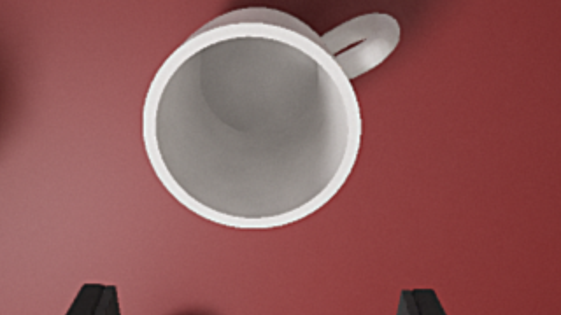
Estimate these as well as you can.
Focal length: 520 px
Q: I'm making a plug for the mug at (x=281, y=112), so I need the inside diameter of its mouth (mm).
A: 71
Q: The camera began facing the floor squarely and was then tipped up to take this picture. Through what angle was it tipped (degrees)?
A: 23
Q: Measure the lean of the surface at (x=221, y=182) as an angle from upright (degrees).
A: 1
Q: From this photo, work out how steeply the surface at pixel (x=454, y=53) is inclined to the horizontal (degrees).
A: 0
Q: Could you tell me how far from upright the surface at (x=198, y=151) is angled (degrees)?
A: 3
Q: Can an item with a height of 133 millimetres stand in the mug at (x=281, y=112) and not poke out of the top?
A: No
